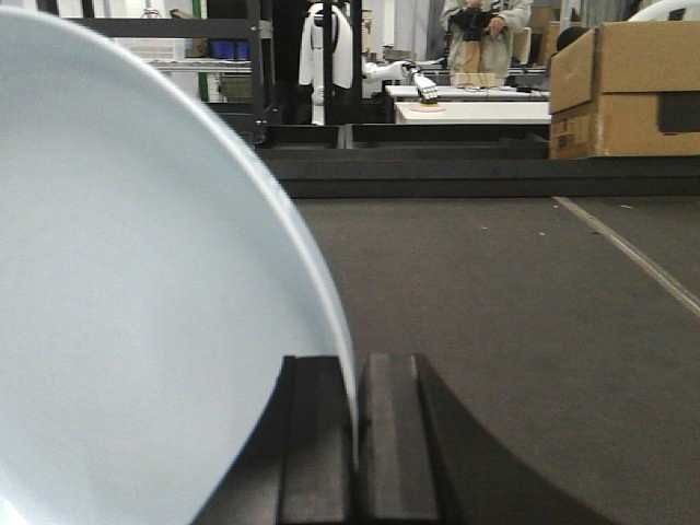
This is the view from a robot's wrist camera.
Is pixel (291, 275) farther from the camera than pixel (248, 33), or is it the other way around?
a: pixel (248, 33)
b: pixel (291, 275)
a
Which is further off, pixel (464, 207) or the pale blue-white plate at (143, 296)?
a: the pale blue-white plate at (143, 296)
b: pixel (464, 207)
b
Is it pixel (254, 473) or pixel (161, 203) that's farther from the camera?
a: pixel (254, 473)
b: pixel (161, 203)
b
Which of these is closer to the viewer: pixel (503, 424) or pixel (477, 172)?
a: pixel (477, 172)
b: pixel (503, 424)
b
How far does the pale blue-white plate at (143, 296) sit from pixel (291, 275)?
a: 2.5 cm
b: 4.4 cm
b
